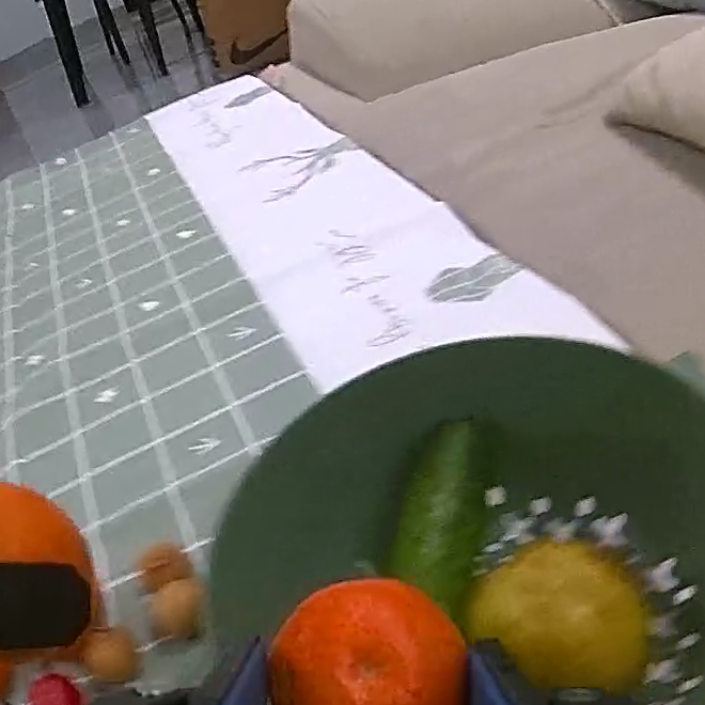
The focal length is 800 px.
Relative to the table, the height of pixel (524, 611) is 5.8 centimeters.
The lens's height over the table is 28.3 centimeters.
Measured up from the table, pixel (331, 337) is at 0.0 centimeters.
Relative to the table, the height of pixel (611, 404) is 5.9 centimeters.
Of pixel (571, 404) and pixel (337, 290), pixel (337, 290) is lower.
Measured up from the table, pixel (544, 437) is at 3.9 centimeters.
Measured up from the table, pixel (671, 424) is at 6.3 centimeters.
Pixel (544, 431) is 4.2 centimeters above the table.
